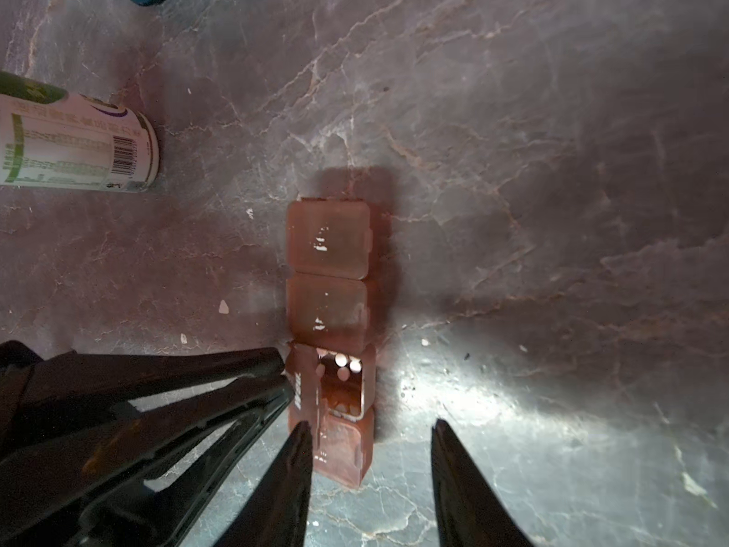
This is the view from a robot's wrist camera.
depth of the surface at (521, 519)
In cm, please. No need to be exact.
13 cm
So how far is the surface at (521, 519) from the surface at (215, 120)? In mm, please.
234 mm
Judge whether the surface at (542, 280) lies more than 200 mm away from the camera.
no
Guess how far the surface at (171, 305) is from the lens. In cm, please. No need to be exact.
21 cm
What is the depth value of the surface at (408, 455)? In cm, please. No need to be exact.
15 cm
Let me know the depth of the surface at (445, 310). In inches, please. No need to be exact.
5 in
